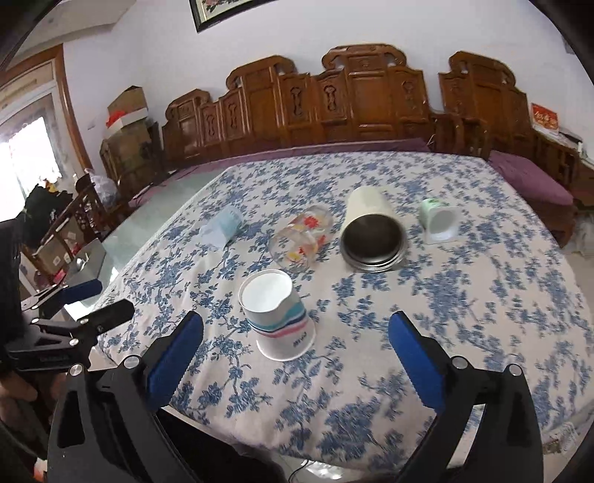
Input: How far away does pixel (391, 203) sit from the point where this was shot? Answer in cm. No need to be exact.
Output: It's roughly 43 cm from the lens.
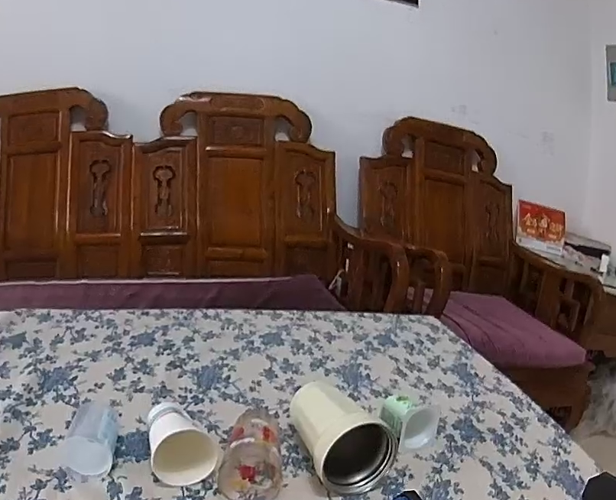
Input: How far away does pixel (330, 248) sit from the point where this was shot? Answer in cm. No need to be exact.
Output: It's roughly 168 cm from the lens.
